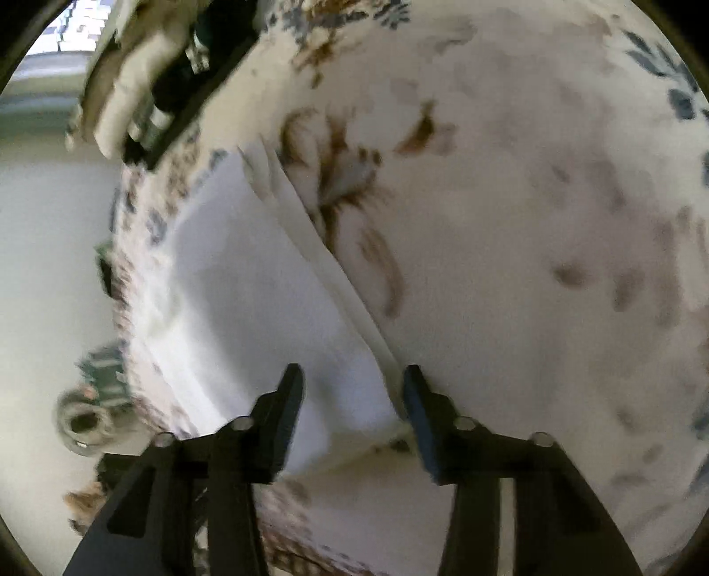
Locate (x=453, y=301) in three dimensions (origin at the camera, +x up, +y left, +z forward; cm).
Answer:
(0.0, -4.9, 12.6)

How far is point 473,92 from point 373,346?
0.498 feet

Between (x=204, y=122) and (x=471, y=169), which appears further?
(x=204, y=122)

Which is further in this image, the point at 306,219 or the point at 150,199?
the point at 150,199

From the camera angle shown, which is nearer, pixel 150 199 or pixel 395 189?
pixel 395 189

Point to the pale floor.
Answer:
(40, 248)

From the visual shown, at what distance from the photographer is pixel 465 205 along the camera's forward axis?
117mm

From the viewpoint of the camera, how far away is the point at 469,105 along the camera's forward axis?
0.106 metres

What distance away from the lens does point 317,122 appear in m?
0.161

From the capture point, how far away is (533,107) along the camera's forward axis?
3.44 inches

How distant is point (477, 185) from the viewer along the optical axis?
0.368 ft

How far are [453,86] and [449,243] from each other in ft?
0.302

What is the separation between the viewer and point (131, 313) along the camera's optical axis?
1.518 ft

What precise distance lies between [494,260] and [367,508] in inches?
7.61

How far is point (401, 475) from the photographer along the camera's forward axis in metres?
0.148

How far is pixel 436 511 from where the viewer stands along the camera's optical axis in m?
0.133

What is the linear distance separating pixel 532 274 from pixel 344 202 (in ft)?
0.362

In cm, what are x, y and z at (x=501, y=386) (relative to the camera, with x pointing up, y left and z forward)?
(-4.1, -7.2, 11.4)
